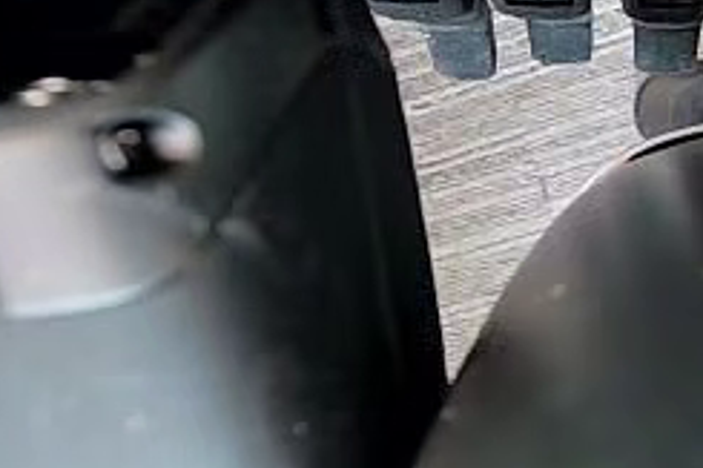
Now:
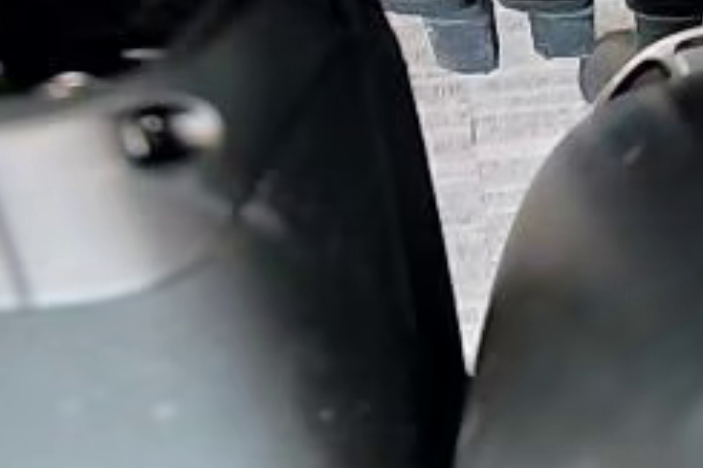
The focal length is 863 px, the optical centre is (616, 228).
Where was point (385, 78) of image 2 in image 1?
on the gripper
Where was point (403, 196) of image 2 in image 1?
on the gripper
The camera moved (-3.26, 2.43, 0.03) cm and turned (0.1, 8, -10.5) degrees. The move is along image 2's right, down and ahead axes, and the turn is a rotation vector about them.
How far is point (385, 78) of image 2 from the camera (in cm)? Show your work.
In image 1: it moves with the camera, so can't triangulate
Depth by eye ≈ 6.7 cm
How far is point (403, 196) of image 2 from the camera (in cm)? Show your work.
In image 1: it moves with the camera, so can't triangulate
Depth by eye ≈ 6.7 cm
